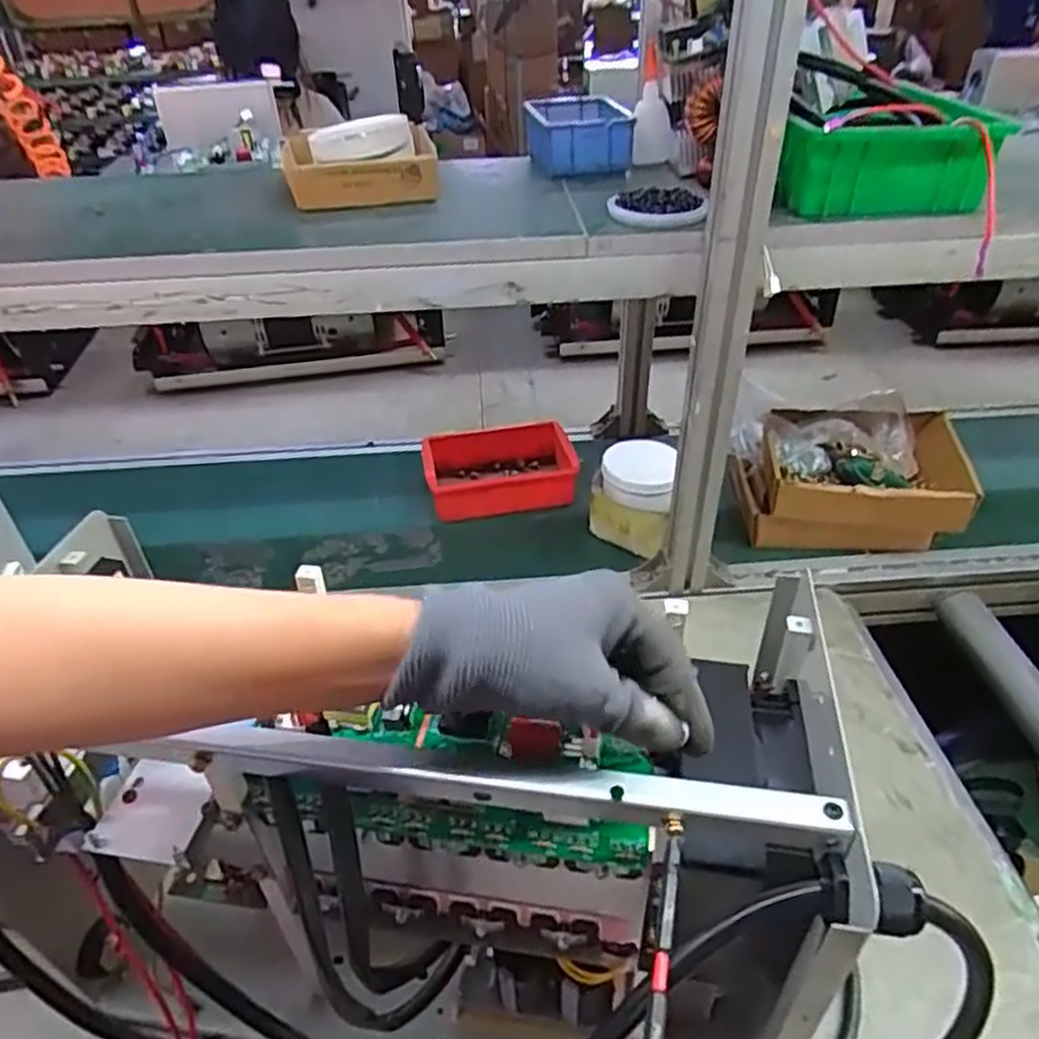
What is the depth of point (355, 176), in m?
0.742
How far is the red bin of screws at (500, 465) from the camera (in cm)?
99.9
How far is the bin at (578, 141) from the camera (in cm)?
82.0
